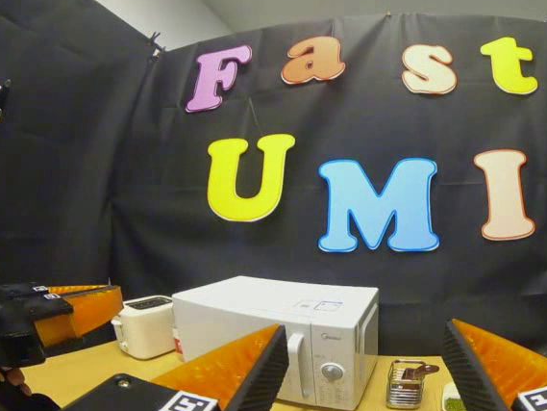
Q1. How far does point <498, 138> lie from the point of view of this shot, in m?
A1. 0.719

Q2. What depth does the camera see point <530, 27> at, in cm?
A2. 68.6

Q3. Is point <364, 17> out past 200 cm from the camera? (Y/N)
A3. N.

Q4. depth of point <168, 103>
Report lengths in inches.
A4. 49.1

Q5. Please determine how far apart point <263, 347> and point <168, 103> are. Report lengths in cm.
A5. 134.1

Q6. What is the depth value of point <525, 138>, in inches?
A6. 26.7

